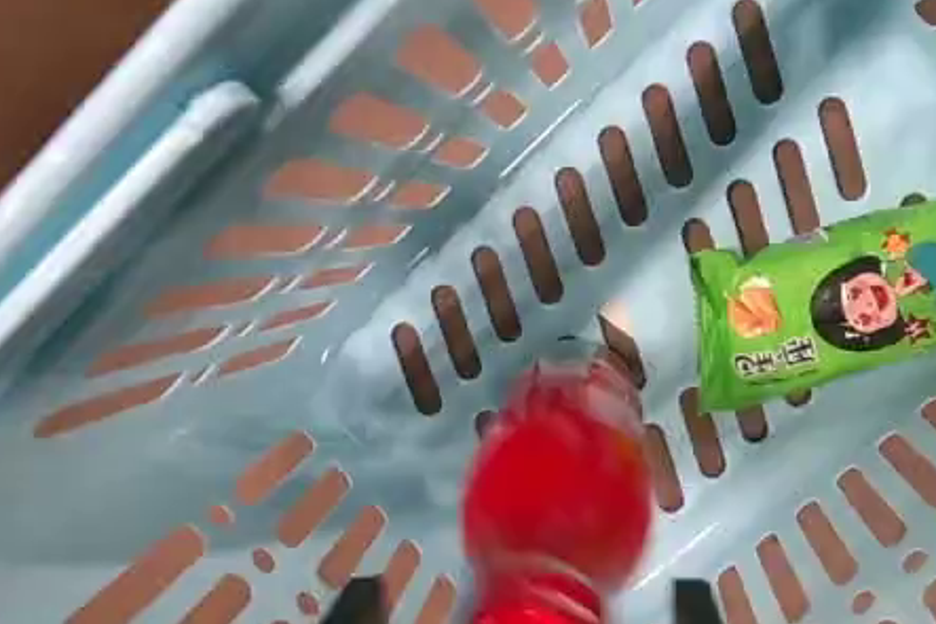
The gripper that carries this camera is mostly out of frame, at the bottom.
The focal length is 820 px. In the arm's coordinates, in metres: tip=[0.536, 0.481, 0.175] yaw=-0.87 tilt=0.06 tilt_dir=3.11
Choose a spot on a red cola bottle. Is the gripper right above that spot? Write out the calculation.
Red cola bottle: pixel (548, 523)
Spot straight below the gripper: (532, 609)
Error right in the picture ≈ 0.000 m
Error up in the picture ≈ 0.000 m
Picture right, in the arm's axes = (cos(yaw), sin(yaw)) = (cos(-0.87), sin(-0.87)) = (0.645, -0.764)
Picture up, in the arm's axes = (-sin(yaw), cos(yaw)) = (0.764, 0.645)
Move = error right × picture right + error up × picture up = 0.000 × (0.645, -0.764) + 0.000 × (0.764, 0.645) = (0.000, 0.000) m
Goal = tip + move = (0.536, 0.481) + (0.000, 0.000) = (0.536, 0.481) m
Length of the move = √(0.000² + 0.000²) = 0.000 m
Lined up (within 0.02 m)? 0.000 < 0.02, so yes
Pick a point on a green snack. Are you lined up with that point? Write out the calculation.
Green snack: pixel (867, 297)
Spot straight below the gripper: (532, 609)
Error right in the picture ≈ 0.102 m
Error up in the picture ≈ 0.041 m
Picture right, in the arm's axes = (cos(yaw), sin(yaw)) = (cos(-0.87), sin(-0.87)) = (0.645, -0.764)
Picture up, in the arm's axes = (-sin(yaw), cos(yaw)) = (0.764, 0.645)
Move = error right × picture right + error up × picture up = 0.102 × (0.645, -0.764) + 0.041 × (0.764, 0.645) = (0.097, -0.051) m
Goal = tip + move = (0.536, 0.481) + (0.097, -0.051) = (0.633, 0.430) m
Length of the move = √(0.097² + (-0.051)²) = 0.110 m
Lined up (within 0.02 m)? 0.110 ≥ 0.02, so no
